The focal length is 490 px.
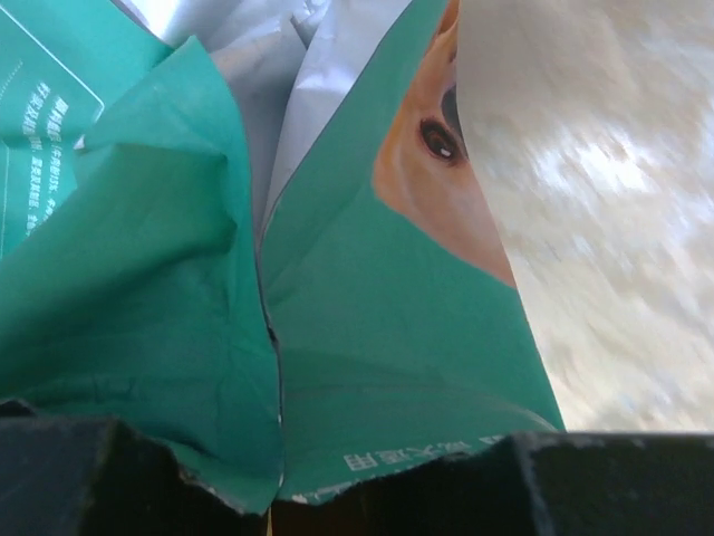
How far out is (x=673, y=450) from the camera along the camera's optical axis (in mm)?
34

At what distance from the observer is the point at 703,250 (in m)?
0.191

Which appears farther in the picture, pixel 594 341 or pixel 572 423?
pixel 572 423

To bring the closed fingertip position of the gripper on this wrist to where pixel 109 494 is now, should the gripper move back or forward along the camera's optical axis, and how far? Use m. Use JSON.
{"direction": "back", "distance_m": 0.113}

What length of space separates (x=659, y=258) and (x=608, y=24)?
0.303 ft

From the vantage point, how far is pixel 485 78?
19.6 centimetres

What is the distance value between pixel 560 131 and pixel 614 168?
0.024 metres

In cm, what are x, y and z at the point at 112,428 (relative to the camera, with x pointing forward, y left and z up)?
(3.4, 1.8, -1.2)

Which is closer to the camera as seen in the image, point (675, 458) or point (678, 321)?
point (675, 458)

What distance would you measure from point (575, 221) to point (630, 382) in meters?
0.091

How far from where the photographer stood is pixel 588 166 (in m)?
0.195

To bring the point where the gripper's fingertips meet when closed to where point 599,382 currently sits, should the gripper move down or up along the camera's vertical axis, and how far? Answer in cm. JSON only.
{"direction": "down", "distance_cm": 3.0}

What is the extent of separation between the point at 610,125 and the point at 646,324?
9.2cm

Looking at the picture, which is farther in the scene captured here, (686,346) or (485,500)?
(686,346)

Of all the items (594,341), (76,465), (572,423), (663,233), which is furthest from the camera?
(572,423)

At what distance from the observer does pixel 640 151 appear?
0.599 ft

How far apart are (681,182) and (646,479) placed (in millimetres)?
184

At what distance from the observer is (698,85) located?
0.163m

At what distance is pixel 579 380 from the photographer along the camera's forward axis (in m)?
0.258

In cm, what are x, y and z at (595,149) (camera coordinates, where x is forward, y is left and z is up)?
(19.0, -9.0, 4.5)

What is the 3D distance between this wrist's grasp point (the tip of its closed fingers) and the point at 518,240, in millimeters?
127

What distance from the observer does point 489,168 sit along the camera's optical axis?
8.53 inches

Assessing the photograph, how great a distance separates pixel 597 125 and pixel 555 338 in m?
0.111

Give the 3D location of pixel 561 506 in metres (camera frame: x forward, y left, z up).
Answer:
(0.031, -0.013, -0.015)

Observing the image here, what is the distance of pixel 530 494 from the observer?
3.2 cm

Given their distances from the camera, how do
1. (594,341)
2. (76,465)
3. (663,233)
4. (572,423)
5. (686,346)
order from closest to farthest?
1. (76,465)
2. (663,233)
3. (686,346)
4. (594,341)
5. (572,423)

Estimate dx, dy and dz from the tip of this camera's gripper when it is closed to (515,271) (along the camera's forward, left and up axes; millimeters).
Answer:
(93, -90, 26)
